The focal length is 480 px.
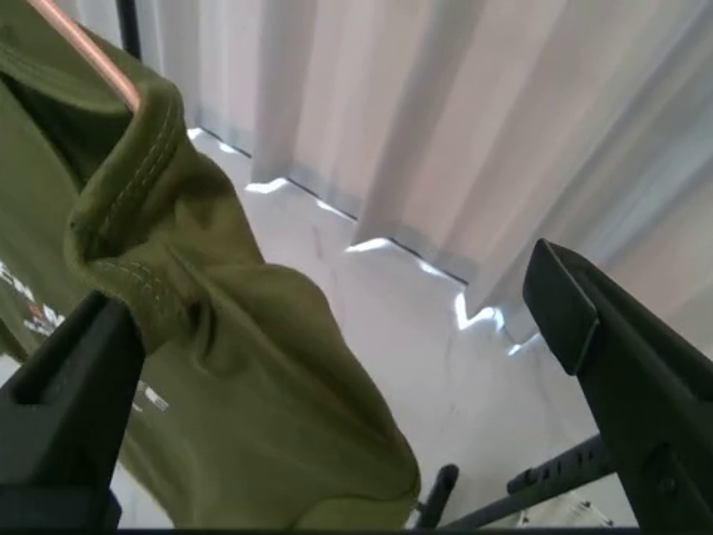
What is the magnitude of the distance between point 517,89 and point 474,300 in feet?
1.965

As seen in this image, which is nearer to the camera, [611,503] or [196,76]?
[611,503]

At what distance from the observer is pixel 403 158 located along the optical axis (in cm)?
133.4

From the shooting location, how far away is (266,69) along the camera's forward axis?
132.4 centimetres

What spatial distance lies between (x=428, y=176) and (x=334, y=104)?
0.337m

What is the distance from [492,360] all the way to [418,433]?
331mm

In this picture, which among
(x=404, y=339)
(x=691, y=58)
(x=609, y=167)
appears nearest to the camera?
(x=691, y=58)

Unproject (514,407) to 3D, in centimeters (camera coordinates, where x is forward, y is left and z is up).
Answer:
(132.9, -42.0, -37.7)

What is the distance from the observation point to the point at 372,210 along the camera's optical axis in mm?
1467

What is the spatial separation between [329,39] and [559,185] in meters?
0.687

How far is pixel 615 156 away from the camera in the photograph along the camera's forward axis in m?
1.070

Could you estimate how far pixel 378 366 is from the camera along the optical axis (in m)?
1.319

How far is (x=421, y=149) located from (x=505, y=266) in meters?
0.390

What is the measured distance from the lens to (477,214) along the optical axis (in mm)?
1366

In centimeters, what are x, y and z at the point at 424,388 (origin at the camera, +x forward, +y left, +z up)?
(131.2, -17.8, -32.5)

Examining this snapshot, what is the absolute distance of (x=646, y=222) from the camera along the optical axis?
106.3cm

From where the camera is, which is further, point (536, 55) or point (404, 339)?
point (404, 339)

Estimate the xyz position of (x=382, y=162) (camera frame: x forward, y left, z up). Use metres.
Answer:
(1.336, -0.068, 0.288)

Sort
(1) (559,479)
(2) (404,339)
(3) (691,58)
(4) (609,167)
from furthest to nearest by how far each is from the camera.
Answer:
(2) (404,339) > (4) (609,167) > (3) (691,58) > (1) (559,479)

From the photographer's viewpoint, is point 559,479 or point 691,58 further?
point 691,58

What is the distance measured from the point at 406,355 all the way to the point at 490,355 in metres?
0.250

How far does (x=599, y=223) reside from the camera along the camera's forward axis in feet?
3.762

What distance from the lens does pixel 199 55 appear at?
5.004 feet
